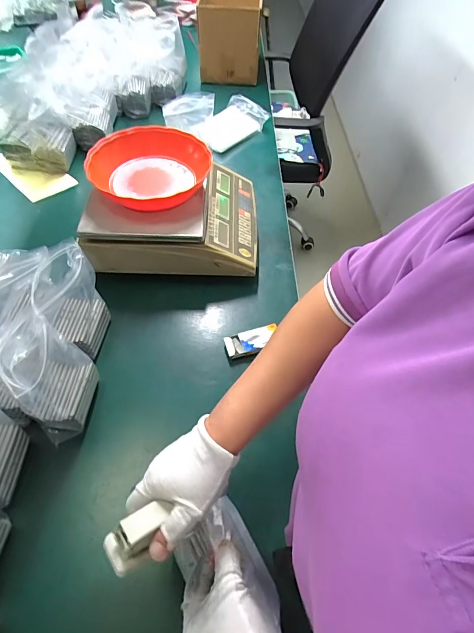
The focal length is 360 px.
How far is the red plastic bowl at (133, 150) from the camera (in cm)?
63.2
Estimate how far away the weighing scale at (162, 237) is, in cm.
70.1
